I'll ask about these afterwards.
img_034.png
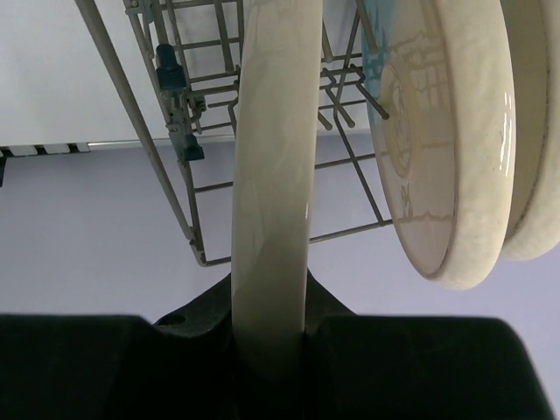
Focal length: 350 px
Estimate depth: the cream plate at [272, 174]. 6.3 centimeters
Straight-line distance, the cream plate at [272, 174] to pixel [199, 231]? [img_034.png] 17.8 centimeters
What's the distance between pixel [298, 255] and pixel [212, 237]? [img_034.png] 32.3 centimeters
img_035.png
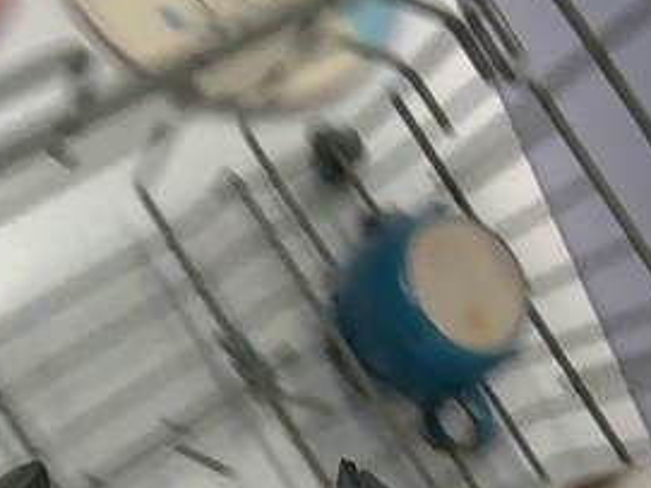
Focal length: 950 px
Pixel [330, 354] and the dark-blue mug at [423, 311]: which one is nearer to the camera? The dark-blue mug at [423, 311]
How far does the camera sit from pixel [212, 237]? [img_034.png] 37.7 centimeters
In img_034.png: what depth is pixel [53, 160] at 36.5 centimeters
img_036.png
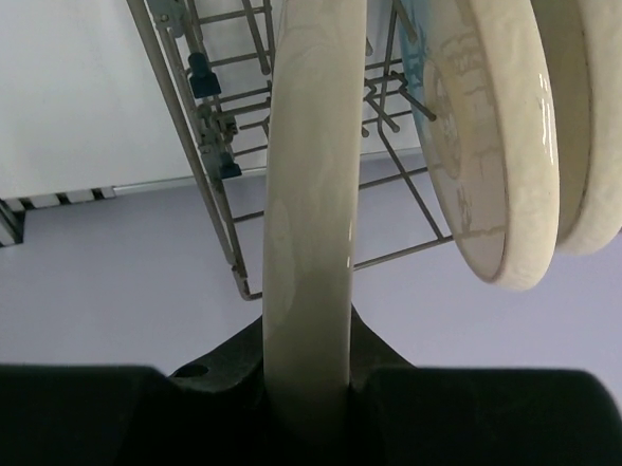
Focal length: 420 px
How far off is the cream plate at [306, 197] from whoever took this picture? 6.5 centimeters
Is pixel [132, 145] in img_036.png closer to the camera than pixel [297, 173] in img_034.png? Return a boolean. False
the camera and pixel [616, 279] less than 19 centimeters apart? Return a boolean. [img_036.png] False
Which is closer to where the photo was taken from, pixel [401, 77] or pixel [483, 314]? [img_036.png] Pixel [401, 77]
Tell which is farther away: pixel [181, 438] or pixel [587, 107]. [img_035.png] Pixel [587, 107]
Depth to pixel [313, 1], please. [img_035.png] 36.7 centimeters
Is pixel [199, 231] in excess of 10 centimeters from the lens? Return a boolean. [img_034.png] True
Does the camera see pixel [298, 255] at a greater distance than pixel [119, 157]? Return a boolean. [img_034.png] False
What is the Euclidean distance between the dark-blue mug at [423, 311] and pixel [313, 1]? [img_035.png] 12.9 centimeters
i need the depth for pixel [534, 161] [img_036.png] 14.8 centimeters
